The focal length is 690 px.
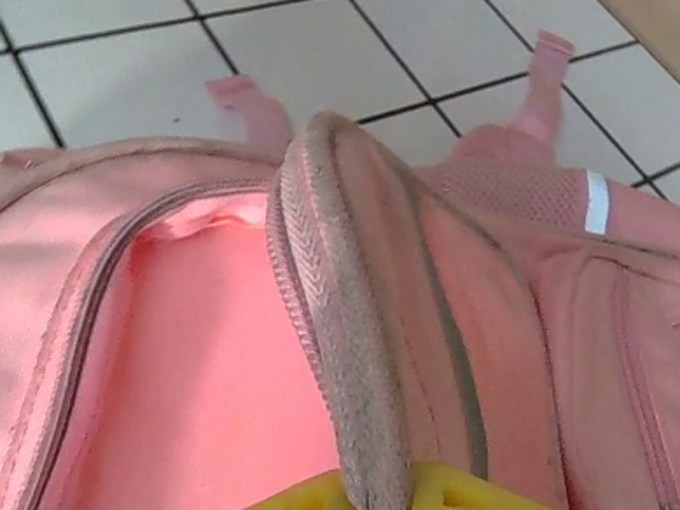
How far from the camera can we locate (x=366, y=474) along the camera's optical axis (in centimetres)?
7.7

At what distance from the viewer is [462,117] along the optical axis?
40.1 cm

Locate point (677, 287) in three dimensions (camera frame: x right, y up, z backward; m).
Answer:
(0.137, -0.013, -0.273)

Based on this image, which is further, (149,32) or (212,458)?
(149,32)

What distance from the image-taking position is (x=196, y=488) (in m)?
0.16

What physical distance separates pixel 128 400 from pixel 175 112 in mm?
219

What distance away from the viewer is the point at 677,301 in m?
0.27

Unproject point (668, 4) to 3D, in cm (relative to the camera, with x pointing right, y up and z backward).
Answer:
(24.2, 18.5, -49.5)

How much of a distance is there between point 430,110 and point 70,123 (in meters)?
0.19

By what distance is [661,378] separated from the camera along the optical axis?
0.24 metres

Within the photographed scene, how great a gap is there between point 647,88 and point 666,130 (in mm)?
39

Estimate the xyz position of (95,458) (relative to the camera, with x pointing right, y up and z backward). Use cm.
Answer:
(-5.4, -4.5, -15.5)

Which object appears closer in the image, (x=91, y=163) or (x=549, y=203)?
(x=91, y=163)

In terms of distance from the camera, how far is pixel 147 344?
0.17 meters

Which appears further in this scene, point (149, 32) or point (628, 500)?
point (149, 32)

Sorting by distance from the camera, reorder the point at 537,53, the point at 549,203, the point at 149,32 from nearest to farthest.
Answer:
the point at 549,203, the point at 149,32, the point at 537,53

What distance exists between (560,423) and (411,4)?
0.32 meters

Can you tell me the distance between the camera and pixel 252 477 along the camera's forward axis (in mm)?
166

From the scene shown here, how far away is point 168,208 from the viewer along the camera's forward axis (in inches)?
6.60

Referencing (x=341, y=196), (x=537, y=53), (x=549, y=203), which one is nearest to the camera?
(x=341, y=196)

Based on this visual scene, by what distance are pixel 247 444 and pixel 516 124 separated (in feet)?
0.98

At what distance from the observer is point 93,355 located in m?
0.15
